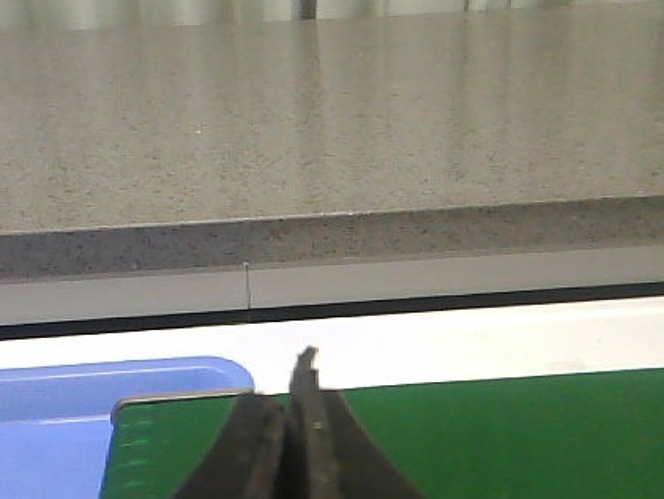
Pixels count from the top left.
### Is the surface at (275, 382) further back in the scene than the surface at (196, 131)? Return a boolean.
False

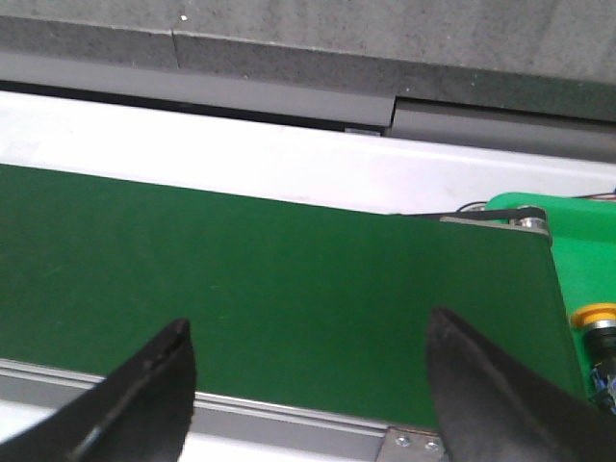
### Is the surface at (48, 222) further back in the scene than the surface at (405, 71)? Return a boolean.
False

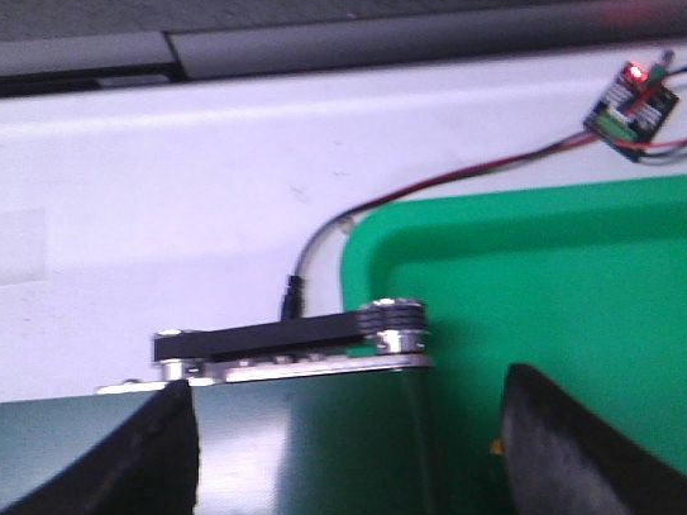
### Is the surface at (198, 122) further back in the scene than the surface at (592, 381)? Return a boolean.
True

